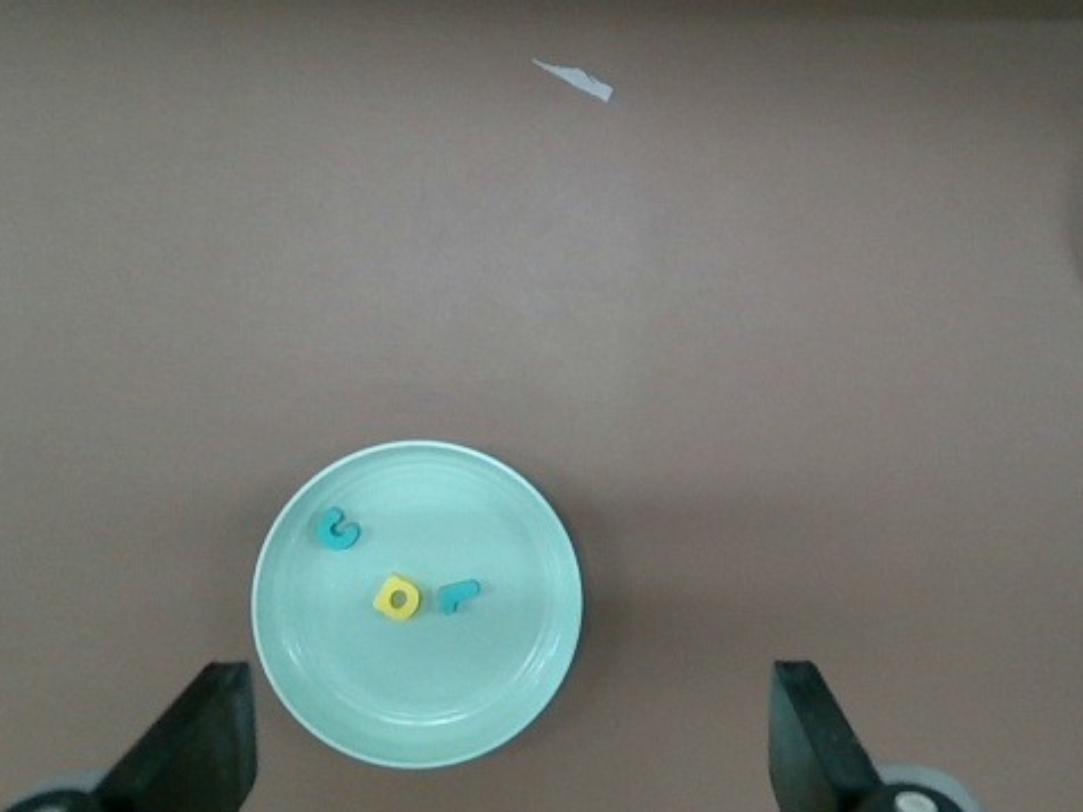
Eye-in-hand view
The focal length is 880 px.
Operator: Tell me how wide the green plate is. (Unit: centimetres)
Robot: Something like 19.6 centimetres.
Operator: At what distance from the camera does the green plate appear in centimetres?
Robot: Approximately 54.7 centimetres.
